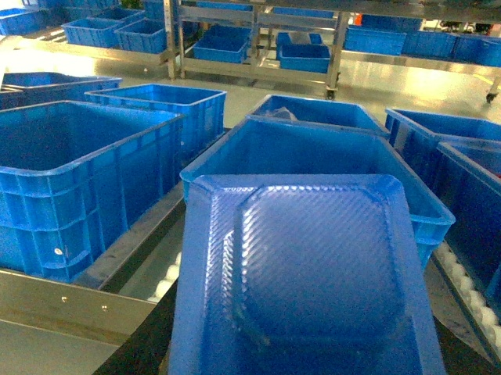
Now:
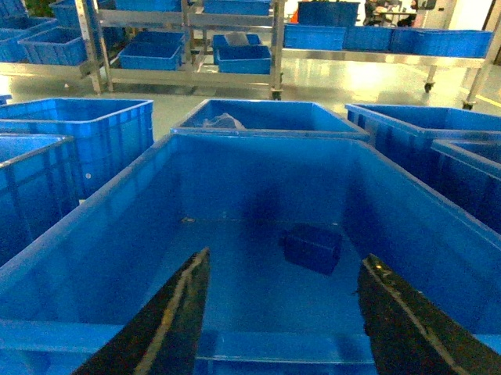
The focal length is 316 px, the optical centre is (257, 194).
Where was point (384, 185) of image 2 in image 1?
[387, 166]
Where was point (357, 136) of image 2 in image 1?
[380, 133]
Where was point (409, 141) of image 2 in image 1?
[424, 143]
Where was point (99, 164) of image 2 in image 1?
[190, 135]
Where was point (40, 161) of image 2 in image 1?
[167, 127]
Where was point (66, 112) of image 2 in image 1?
[162, 95]
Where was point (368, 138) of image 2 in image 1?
[388, 136]
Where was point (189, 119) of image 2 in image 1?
[256, 109]
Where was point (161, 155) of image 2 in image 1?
[241, 133]
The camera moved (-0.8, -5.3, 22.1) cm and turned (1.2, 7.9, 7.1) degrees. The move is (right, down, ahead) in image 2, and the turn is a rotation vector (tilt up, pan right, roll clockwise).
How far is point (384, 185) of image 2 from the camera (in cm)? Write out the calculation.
In image 1: (387, 166)
Lens distortion: small
Corrected for the turn = (387, 166) rotated by (-1.2, -7.9, -7.1) degrees = (335, 161)
Parallax in x = 335 − 384 = -49 px
Pixels from centre = 335 − 257 = 78 px
Depth = (focal length × move right − pixels from centre × move ahead) / parallax = (316 × (-0.8) − 78 × 22.1) / (-49) = (-252.8 − 1723.8) / (-49) = -1976.6 / (-49) = 40.3 cm
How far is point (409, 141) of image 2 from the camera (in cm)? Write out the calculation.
In image 1: (424, 143)
Lens distortion: small
Corrected for the turn = (424, 143) rotated by (-1.2, -7.9, -7.1) degrees = (365, 136)
Parallax in x = 365 − 409 = -44 px
Pixels from centre = 365 − 257 = 108 px
Depth = (focal length × move right − pixels from centre × move ahead) / parallax = (316 × (-0.8) − 108 × 22.1) / (-44) = (-252.8 − 2386.8) / (-44) = -2639.6 / (-44) = 60.0 cm
